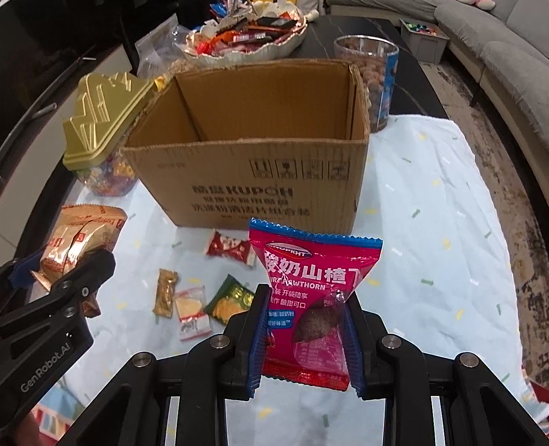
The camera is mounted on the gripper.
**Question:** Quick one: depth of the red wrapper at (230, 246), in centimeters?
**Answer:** approximately 31cm

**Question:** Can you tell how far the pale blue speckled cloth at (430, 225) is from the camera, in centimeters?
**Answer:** approximately 30cm

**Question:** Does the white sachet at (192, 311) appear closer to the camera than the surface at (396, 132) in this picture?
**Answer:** yes

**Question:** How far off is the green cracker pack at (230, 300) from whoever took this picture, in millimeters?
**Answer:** approximately 279mm

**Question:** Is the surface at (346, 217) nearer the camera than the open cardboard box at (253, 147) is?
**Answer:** no

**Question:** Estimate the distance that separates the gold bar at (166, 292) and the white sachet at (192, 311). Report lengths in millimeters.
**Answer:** approximately 45mm

